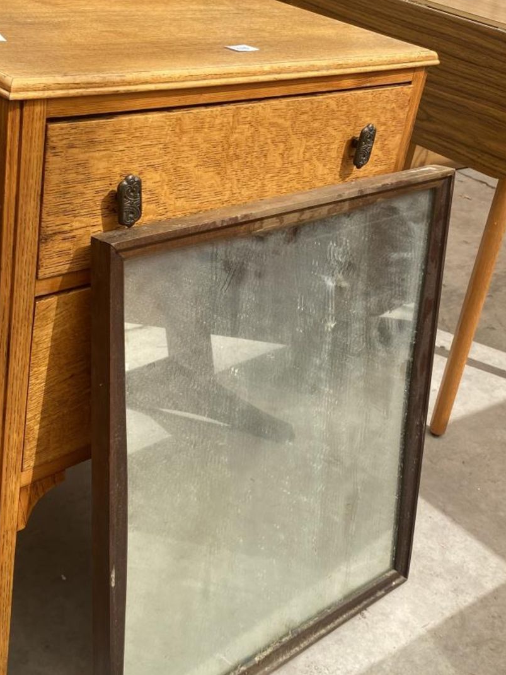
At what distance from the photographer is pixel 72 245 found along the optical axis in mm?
1067

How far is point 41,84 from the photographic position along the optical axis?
0.92 meters

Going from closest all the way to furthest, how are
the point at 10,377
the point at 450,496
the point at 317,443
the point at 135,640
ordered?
1. the point at 10,377
2. the point at 135,640
3. the point at 317,443
4. the point at 450,496

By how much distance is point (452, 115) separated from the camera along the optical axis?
6.08 feet

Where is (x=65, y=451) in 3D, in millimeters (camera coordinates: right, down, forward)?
(-245, 149, 1217)

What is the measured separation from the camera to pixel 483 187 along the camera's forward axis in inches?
154

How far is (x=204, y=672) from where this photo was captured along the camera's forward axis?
139 cm

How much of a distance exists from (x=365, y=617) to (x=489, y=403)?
879mm

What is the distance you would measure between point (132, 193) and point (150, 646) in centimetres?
63

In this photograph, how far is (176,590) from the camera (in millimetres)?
1330

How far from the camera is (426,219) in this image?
153cm

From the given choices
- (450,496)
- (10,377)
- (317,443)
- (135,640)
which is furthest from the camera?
(450,496)

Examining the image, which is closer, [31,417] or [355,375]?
[31,417]

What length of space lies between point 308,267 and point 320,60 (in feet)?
0.99

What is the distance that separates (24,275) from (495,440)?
1465 mm

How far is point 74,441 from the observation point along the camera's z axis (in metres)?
1.22

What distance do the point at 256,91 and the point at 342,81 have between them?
184 millimetres

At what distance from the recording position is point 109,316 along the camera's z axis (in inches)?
42.2

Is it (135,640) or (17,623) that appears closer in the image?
(135,640)

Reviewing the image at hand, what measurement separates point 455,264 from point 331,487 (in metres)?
1.72

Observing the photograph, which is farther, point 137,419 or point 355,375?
point 355,375

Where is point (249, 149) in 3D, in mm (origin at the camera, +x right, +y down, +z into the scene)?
(-5, -252, 1228)

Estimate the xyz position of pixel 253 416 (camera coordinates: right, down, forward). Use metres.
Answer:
(0.00, 0.12, 1.39)
